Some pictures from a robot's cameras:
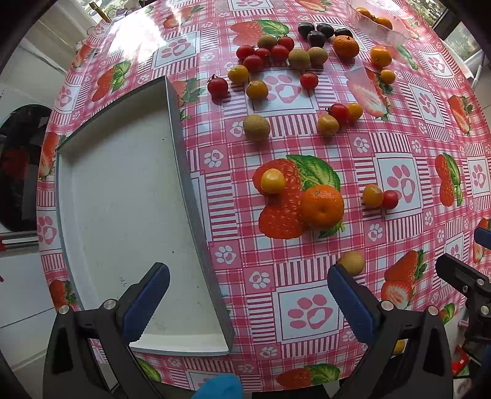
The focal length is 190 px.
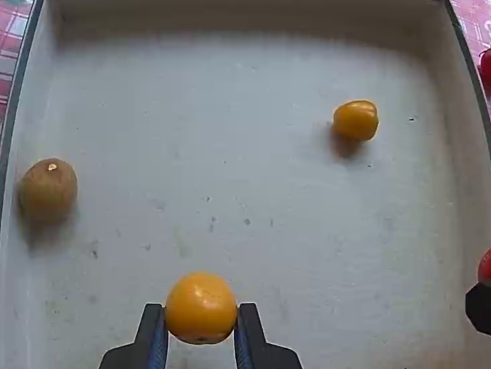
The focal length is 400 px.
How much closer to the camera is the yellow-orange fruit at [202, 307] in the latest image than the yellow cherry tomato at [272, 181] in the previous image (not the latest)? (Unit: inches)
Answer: 2.0
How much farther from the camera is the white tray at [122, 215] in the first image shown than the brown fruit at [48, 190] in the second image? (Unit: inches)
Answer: 1.4
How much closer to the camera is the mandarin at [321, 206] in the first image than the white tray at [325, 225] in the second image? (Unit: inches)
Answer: 1.0
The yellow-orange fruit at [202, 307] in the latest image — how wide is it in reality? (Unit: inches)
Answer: 0.8
